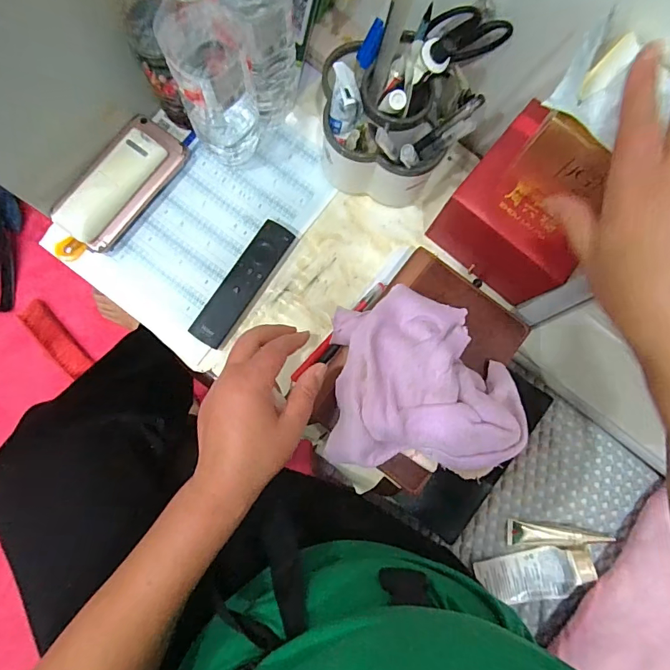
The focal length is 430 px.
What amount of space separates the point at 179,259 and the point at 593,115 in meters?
0.405

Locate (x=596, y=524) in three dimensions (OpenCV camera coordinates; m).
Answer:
(0.340, 0.247, 0.561)

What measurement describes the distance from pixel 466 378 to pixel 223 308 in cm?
26.2

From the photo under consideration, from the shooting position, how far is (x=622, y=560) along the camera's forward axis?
527 millimetres

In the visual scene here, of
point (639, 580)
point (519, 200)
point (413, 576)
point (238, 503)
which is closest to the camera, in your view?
point (238, 503)

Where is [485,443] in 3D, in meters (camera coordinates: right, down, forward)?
(0.134, 0.096, 0.383)

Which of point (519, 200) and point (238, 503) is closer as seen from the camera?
point (238, 503)

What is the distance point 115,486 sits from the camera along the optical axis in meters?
0.458

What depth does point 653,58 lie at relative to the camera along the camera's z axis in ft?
0.785

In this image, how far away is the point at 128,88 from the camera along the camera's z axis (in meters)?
0.482

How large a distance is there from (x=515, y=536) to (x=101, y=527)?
500 mm

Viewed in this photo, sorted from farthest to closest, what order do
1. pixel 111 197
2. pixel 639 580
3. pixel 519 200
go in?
1. pixel 639 580
2. pixel 111 197
3. pixel 519 200

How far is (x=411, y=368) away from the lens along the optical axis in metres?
0.376

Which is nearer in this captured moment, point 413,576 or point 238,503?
point 238,503

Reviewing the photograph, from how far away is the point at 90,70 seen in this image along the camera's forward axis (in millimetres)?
447

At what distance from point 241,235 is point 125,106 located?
19.4cm

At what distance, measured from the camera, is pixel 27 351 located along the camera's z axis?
1028mm

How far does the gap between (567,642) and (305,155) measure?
2.151 feet

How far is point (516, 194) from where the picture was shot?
401 millimetres

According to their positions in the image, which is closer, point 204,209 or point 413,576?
point 413,576

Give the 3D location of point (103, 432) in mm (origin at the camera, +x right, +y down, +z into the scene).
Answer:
(-250, 105, 465)

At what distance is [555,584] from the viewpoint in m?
0.535

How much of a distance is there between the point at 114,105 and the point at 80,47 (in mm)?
57
